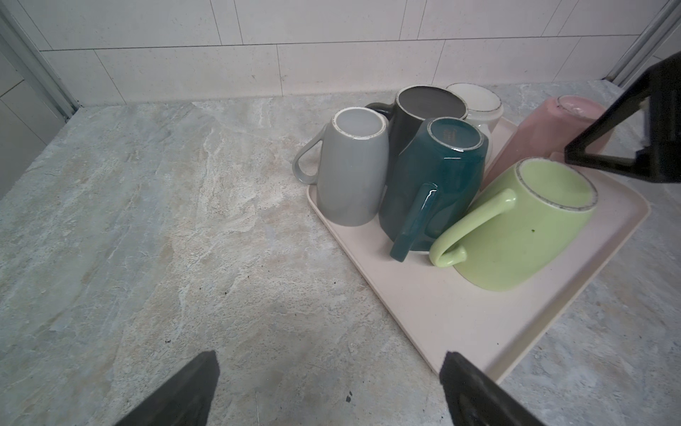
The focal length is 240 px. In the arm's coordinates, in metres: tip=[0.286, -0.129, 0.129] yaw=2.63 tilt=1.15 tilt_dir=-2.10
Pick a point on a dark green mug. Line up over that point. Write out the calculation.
Dark green mug: pixel (436, 179)
Spot straight below the gripper: (322, 401)
Offset right in the image ≈ 0.095 m
Offset up in the image ≈ 0.136 m
Image right, in the arm's axes = (cos(yaw), sin(yaw)) = (cos(2.63), sin(2.63)) = (-0.872, 0.490)
Image up, in the arm's axes = (-sin(yaw), cos(yaw)) = (-0.490, -0.872)
Move = offset right × image right + offset up × image up = 0.095 × (-0.872, 0.490) + 0.136 × (-0.490, -0.872) = (-0.149, -0.072) m
New position = tip + move = (0.286, -0.129) + (-0.149, -0.072) = (0.137, -0.201) m
Length of the move = √((-0.149)² + (-0.072)²) = 0.165 m
Lined up to begin with (within 0.02 m)? 0.165 ≥ 0.02, so no
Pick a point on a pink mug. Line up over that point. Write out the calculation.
Pink mug: pixel (568, 113)
Spot straight below the gripper: (322, 401)
Offset right in the image ≈ 0.227 m
Offset up in the image ≈ 0.195 m
Image right, in the arm's axes = (cos(yaw), sin(yaw)) = (cos(2.63), sin(2.63)) = (-0.872, 0.490)
Image up, in the arm's axes = (-sin(yaw), cos(yaw)) = (-0.490, -0.872)
Move = offset right × image right + offset up × image up = 0.227 × (-0.872, 0.490) + 0.195 × (-0.490, -0.872) = (-0.293, -0.059) m
New position = tip + move = (0.286, -0.129) + (-0.293, -0.059) = (-0.007, -0.188) m
Length of the move = √((-0.293)² + (-0.059)²) = 0.299 m
Lined up to begin with (within 0.02 m)? 0.299 ≥ 0.02, so no
